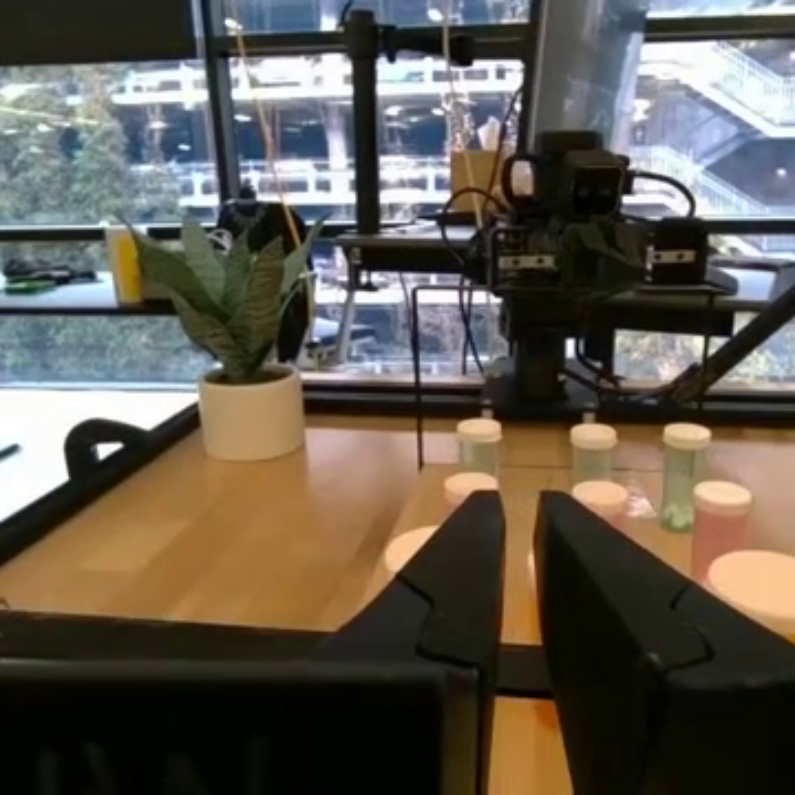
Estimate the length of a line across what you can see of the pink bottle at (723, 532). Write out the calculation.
True size ≈ 2.5 cm
Endpoints: (694, 531), (747, 533)
Size in pixels = sqrt((747 - 694)^2 + (533 - 531)^2) = 53 px
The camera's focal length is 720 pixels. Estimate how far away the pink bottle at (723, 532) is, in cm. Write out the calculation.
Depth = focal length * true size / size in pixels = 720 * 2.5 / 53 = 34.0 cm
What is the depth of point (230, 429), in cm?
67.5
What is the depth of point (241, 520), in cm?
56.1
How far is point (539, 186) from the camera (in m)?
0.649
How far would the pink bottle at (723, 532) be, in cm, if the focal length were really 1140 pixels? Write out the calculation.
Depth = focal length * true size / size in pixels = 1140 * 2.5 / 53 = 53.8 cm
